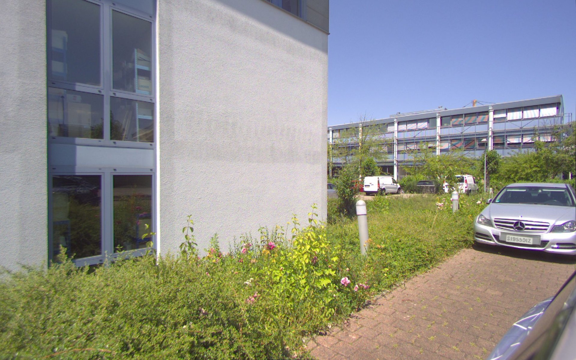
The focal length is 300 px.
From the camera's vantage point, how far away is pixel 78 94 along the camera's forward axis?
20.7 ft

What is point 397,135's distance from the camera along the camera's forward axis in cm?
4441

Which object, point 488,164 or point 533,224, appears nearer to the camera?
point 533,224

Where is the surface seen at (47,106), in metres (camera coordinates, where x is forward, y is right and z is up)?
(5.27, -4.19, 1.20)

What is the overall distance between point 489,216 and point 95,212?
11287 mm

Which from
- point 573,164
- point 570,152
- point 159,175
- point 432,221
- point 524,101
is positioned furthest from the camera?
point 524,101

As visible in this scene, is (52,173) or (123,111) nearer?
(52,173)

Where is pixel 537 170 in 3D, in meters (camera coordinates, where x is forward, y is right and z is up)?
(25.41, 21.60, 0.53)

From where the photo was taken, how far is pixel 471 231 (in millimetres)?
6908

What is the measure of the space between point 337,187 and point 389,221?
903 centimetres

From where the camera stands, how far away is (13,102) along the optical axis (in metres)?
4.85

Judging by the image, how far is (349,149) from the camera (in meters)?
43.3

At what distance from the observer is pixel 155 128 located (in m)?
6.53

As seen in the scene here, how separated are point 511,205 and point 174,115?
25.0ft

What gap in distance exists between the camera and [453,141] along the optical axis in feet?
130

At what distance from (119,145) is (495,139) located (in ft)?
137

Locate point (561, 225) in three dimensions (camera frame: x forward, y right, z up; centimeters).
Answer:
(562, 523, -88)

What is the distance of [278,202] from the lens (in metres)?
8.80

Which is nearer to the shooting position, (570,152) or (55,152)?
(55,152)

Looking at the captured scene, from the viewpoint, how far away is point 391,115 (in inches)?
2094

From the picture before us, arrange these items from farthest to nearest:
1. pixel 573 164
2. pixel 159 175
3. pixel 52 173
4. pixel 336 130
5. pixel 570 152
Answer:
pixel 336 130 → pixel 573 164 → pixel 570 152 → pixel 159 175 → pixel 52 173

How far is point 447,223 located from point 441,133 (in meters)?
37.7

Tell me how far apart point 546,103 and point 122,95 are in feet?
140
